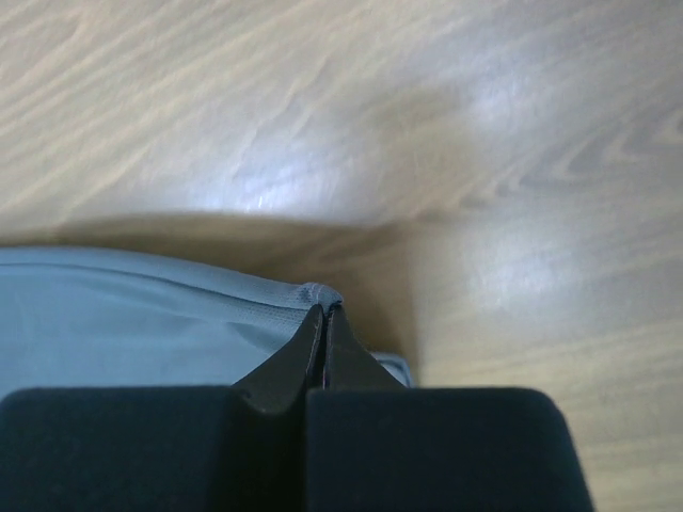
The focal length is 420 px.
Estimate the camera's range to point (445, 336). Use cm.
about 22.9 cm
Point (340, 360) vs point (395, 161), which is nearer the lens?
point (340, 360)
depth check: point (41, 379) vs point (417, 95), which is farther
point (41, 379)
What distance is point (416, 296) from the camera at? Use cm.
about 22.6 cm
Give the 3D distance separating point (416, 296) and point (417, 95). Use cm.
about 10.2 cm
Checking: how far is point (340, 360) from point (445, 336)? Use cm.
about 14.8 cm
Not the pixel distance, the real one: how far is point (642, 420) from point (395, 161)? Use cm.
about 19.1 cm
